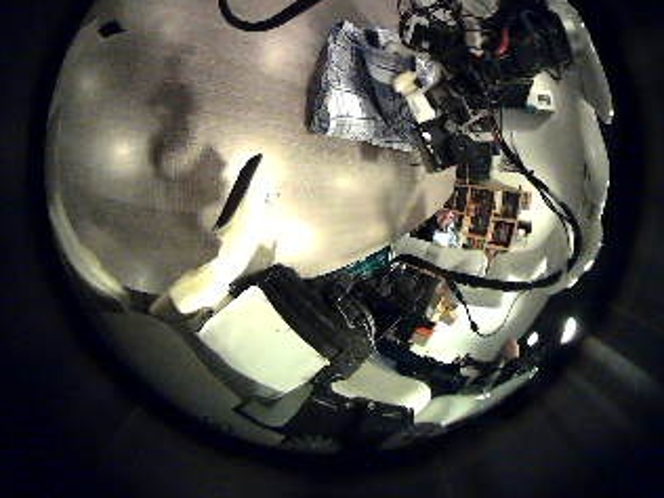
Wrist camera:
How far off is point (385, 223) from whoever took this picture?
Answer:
324 millimetres or so.
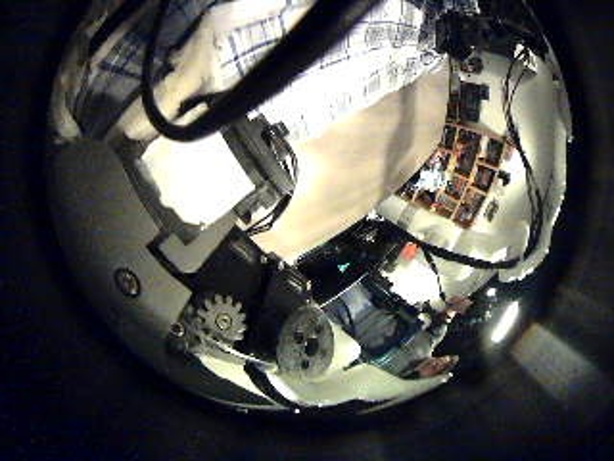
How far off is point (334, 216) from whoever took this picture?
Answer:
258 millimetres or so.
